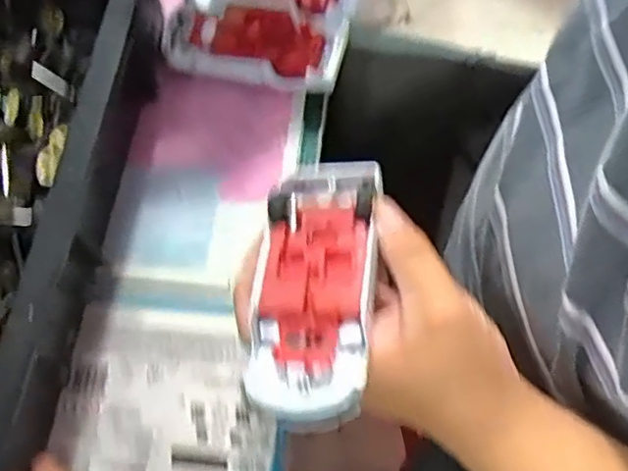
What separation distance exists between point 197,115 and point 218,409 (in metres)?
0.202

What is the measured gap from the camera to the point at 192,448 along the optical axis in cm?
35.6

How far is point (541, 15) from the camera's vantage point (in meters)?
1.337

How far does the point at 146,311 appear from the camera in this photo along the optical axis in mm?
386

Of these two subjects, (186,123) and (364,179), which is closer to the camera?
(364,179)

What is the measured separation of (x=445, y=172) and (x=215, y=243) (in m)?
0.212

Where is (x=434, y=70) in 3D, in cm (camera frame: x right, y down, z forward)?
(10.7, -14.7, 55.1)

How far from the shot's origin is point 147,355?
375mm

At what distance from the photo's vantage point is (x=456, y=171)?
19.64 inches

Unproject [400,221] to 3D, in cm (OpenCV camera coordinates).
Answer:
(4.2, -0.7, 29.8)

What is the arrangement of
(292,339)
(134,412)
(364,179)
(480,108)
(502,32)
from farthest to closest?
(502,32) → (480,108) → (134,412) → (364,179) → (292,339)

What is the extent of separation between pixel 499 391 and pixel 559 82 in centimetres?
15.9

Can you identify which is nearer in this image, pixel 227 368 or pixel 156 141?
pixel 227 368

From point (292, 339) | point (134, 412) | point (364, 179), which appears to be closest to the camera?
point (292, 339)

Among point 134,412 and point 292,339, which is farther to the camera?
point 134,412

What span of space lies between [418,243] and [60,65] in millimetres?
288

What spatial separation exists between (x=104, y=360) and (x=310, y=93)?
0.706 ft

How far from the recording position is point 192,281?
0.392m

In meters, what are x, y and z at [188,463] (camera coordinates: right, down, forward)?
(-0.071, 0.130, 0.353)

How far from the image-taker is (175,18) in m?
0.437

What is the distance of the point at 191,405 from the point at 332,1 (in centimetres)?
28.4

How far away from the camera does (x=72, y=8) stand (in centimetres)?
46.0

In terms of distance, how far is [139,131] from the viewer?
1.401ft
